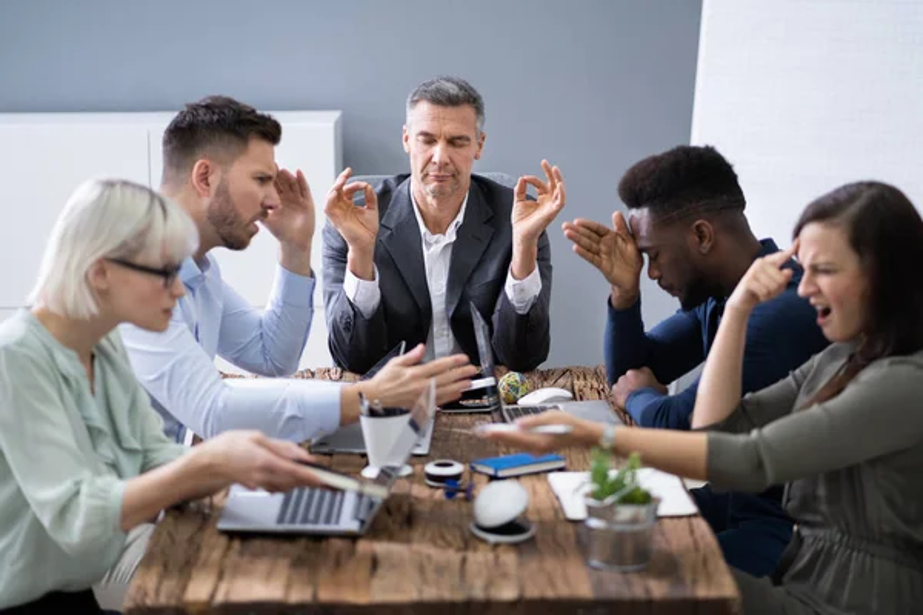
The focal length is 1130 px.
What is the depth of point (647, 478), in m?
1.990
